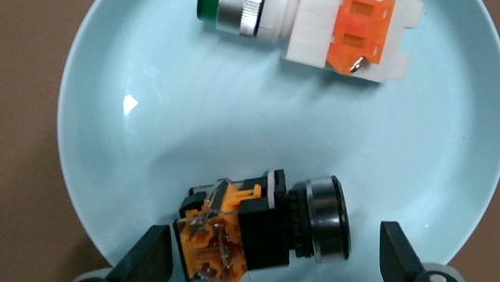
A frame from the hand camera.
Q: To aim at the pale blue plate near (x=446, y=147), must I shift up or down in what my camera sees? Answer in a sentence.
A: Shift up.
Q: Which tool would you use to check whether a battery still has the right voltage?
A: A multimeter
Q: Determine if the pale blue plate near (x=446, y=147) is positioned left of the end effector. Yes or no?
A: no
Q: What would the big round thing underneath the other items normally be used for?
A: Serving or holding food
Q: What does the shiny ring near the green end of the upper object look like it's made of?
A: Silver-coloured metal
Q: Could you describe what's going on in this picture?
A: Two push-button-style switches lie on a glossy pale blue plate, which rests on a brown surface. The upper one is white and orange with a green end, and the lower one is black and orange with a silver ring. The dark tips of a gripper reach in from the bottom edge.
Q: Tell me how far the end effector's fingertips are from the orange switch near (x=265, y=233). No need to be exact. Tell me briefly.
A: 1 inch away.
